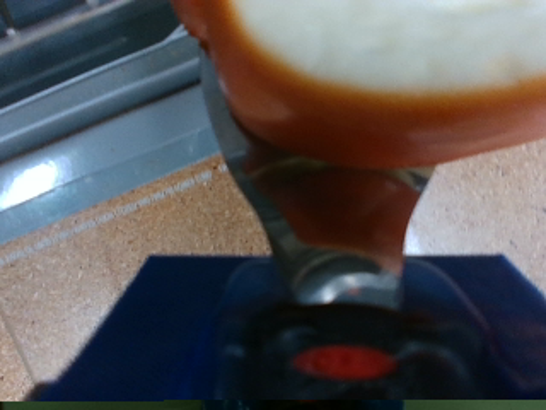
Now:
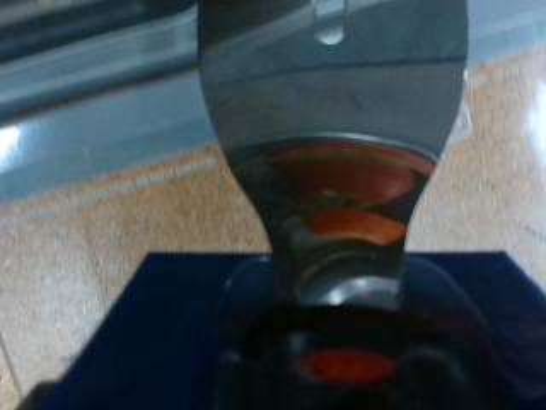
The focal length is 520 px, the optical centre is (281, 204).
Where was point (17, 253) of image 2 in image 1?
[45, 286]
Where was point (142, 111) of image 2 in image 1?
[135, 135]
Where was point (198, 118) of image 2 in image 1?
[189, 136]
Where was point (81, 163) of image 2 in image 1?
[83, 190]
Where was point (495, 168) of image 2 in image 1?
[506, 154]
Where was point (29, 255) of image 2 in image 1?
[56, 286]
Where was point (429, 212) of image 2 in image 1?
[441, 206]
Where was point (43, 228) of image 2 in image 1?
[66, 259]
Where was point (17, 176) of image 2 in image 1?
[26, 209]
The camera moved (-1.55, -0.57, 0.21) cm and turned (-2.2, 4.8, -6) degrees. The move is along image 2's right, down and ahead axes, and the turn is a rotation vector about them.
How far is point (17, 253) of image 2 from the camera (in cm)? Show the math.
Same point in image 1: (45, 286)
Lens distortion: small
Corrected for the turn = (45, 286) rotated by (2.2, -4.8, 6) degrees = (-15, 240)
Shift in x = -15 - 17 = -32 px
Pixels from centre = -15 - 281 = -296 px
Depth = (focal length · move right - pixels from centre · move ahead) / shift = (520 · (-1.55) - (-296) · 0.21) / (-32) = (-806 - (-62.16)) / (-32) = -743.84 / (-32) = 23.2 cm
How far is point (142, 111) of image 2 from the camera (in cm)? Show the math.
Same point in image 1: (135, 135)
Lens distortion: small
Corrected for the turn = (135, 135) rotated by (2.2, -4.8, 6) degrees = (95, 95)
Shift in x = 95 - 142 = -47 px
Pixels from centre = 95 - 281 = -186 px
Depth = (focal length · move right - pixels from centre · move ahead) / shift = (520 · (-1.55) - (-186) · 0.21) / (-47) = (-806 - (-39.06)) / (-47) = -766.94 / (-47) = 16.3 cm
